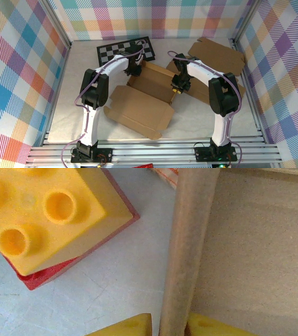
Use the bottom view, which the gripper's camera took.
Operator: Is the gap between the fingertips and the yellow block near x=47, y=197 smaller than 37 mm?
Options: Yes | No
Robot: No
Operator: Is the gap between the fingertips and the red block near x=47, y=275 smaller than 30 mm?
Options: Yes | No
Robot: No
